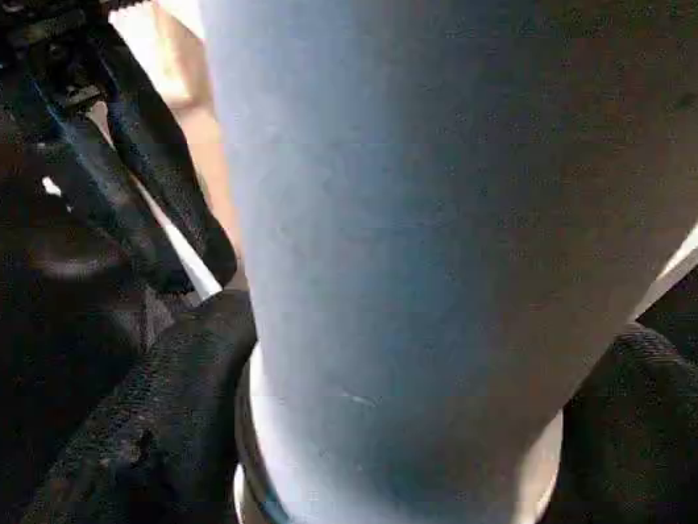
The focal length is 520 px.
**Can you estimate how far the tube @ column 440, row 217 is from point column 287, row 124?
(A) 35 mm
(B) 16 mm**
(B)

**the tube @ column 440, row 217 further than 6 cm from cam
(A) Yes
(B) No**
(B)

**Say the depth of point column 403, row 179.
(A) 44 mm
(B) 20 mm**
(A)

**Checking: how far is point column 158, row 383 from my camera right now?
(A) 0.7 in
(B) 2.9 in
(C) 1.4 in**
(B)

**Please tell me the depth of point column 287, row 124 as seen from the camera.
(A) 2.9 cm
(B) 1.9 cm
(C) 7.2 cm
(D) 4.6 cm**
(D)

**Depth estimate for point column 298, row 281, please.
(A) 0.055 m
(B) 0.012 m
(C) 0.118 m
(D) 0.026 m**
(A)

